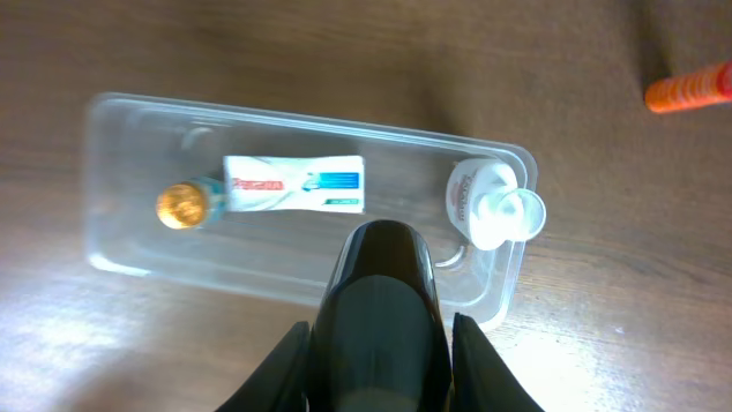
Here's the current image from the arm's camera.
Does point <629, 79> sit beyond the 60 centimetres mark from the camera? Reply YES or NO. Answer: NO
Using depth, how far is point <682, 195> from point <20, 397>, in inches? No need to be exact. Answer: 28 inches
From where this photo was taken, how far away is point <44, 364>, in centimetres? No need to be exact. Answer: Maybe 41 centimetres.
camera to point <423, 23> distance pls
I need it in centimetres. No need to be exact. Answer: The camera is 34 centimetres from point <423, 23>.
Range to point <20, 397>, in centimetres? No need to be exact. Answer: 42 centimetres.
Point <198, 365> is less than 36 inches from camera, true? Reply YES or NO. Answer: YES
